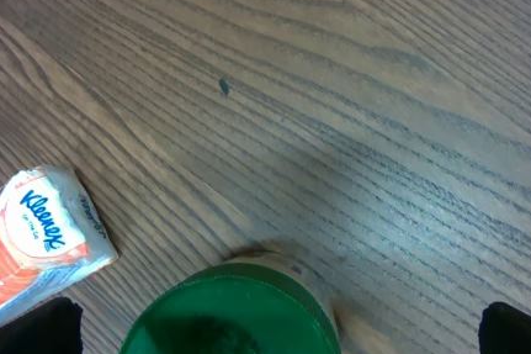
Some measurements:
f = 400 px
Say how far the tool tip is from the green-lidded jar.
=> 0.024 m
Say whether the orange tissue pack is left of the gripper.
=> yes
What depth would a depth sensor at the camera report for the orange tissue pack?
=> 0.171 m
